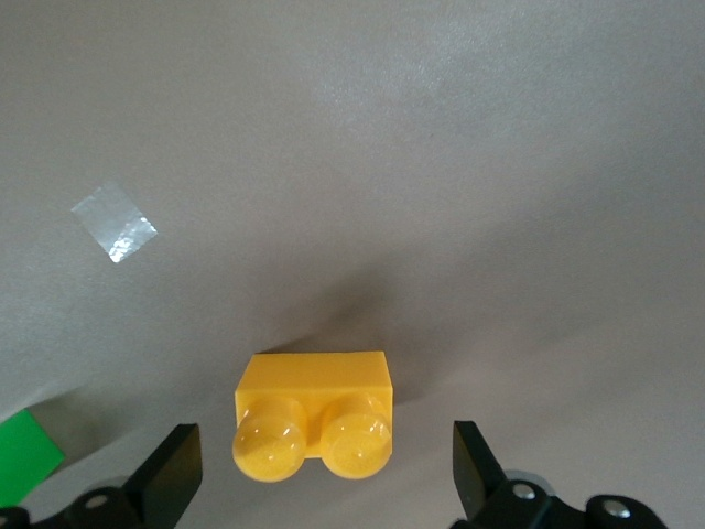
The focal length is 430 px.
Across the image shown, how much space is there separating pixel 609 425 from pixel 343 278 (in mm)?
159

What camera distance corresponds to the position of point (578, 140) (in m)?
0.190

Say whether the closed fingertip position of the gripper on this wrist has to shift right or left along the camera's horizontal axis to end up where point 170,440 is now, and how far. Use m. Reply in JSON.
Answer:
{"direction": "left", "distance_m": 0.049}

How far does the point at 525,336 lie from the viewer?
207 millimetres

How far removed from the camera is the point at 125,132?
0.179 m

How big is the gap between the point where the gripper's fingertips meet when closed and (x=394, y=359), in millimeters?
54

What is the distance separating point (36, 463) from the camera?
0.191m

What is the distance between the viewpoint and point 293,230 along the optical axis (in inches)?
7.53

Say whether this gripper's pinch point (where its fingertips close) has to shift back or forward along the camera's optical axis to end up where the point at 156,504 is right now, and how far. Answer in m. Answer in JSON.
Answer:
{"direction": "back", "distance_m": 0.046}

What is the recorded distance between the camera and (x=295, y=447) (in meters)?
0.153

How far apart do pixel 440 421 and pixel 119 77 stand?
0.213 meters

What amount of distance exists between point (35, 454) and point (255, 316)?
0.117 m

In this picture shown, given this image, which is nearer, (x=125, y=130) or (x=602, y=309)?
(x=125, y=130)

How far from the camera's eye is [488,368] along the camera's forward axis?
0.688ft

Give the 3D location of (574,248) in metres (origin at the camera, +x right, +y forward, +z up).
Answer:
(0.103, 0.200, 0.010)

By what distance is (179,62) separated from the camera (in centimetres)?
17.5

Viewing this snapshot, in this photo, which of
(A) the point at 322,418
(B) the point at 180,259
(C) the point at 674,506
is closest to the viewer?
(A) the point at 322,418

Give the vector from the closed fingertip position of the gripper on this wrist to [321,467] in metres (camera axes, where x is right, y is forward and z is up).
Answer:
(-0.007, 0.051, -0.038)

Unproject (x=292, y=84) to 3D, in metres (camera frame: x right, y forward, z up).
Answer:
(-0.027, 0.179, 0.078)

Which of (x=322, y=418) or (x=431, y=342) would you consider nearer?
(x=322, y=418)

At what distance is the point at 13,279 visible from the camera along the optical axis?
0.188 metres

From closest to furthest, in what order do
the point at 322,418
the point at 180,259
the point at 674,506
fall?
the point at 322,418 < the point at 180,259 < the point at 674,506

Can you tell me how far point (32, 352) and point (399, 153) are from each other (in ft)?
0.625

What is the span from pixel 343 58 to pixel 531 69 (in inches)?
3.21

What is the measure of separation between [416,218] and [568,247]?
0.243ft

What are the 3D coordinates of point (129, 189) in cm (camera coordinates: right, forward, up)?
(-9.8, 18.3, 3.5)

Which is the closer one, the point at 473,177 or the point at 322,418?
the point at 322,418
